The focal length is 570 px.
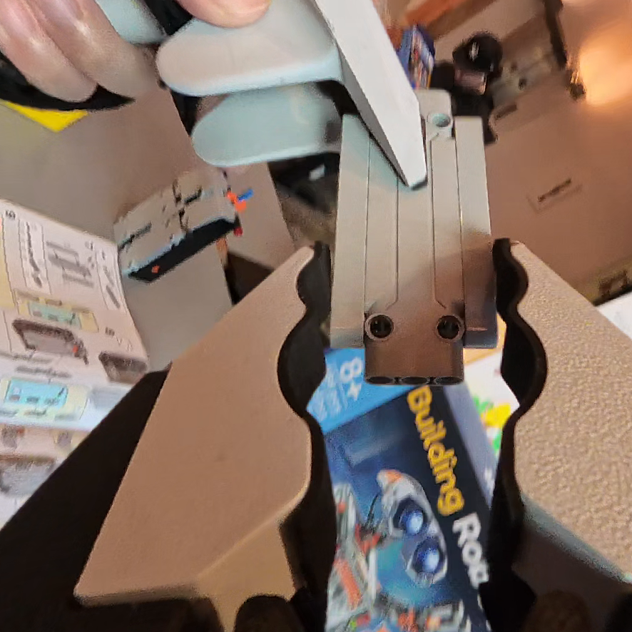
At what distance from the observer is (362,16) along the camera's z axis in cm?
14.9

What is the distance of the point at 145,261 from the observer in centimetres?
54.2

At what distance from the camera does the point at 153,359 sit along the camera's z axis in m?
0.534

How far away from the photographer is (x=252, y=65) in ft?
0.512

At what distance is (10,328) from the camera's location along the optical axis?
1.380 ft

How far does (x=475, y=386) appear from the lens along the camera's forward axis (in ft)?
1.710

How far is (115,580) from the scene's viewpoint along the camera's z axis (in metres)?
0.069

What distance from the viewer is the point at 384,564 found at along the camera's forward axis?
0.413 m

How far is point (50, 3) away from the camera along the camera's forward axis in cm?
17.9
